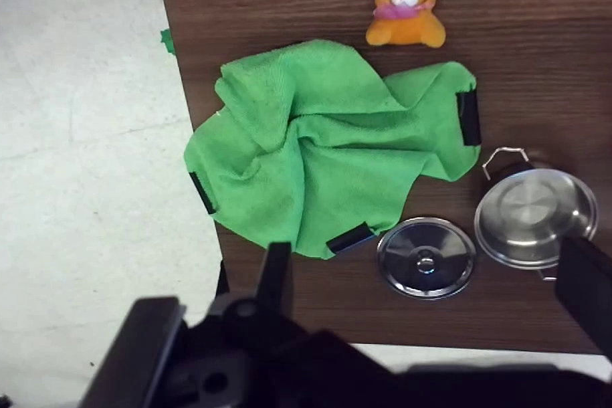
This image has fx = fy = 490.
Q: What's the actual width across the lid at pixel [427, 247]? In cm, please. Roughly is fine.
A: 10 cm
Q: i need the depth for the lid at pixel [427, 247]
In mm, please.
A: 482 mm
